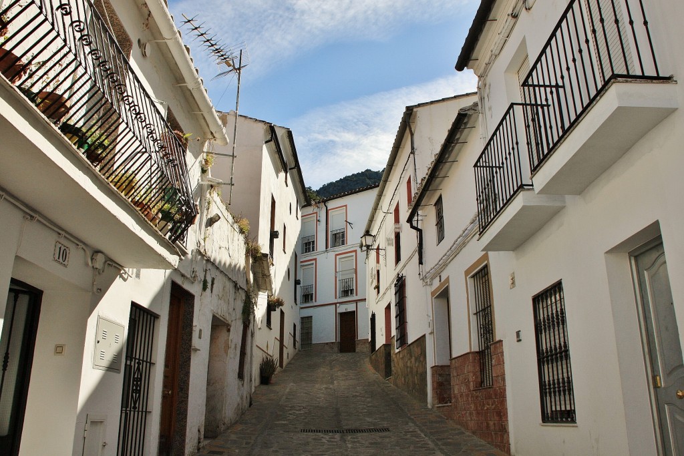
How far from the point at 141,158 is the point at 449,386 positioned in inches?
318

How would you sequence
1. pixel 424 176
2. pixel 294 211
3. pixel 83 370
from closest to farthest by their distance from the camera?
pixel 83 370
pixel 424 176
pixel 294 211

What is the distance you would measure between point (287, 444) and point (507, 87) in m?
6.42

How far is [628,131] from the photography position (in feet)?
15.6

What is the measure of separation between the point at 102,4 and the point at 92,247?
8.71 feet

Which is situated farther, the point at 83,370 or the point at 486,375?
the point at 486,375

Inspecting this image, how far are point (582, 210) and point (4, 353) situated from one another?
5.66 metres

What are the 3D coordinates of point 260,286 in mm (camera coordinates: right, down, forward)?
(-2047, 1471, 14969)

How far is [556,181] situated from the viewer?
5754mm

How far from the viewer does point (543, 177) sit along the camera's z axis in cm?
584

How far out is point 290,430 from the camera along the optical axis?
1075 centimetres

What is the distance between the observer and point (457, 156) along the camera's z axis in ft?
36.3

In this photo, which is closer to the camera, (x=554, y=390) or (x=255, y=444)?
(x=554, y=390)

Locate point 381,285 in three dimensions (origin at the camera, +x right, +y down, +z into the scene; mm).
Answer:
(1364, 2005, 20875)

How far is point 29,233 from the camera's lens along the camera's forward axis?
502 centimetres

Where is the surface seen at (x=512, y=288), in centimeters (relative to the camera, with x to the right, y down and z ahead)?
(234, 83, 820)

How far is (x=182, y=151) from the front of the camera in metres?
7.72

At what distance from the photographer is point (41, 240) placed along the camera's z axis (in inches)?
205

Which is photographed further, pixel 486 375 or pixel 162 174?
pixel 486 375

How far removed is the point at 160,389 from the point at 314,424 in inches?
167

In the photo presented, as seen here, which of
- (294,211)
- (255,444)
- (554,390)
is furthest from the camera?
(294,211)

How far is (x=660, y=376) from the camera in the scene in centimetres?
516

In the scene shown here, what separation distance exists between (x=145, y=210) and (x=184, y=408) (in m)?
3.58
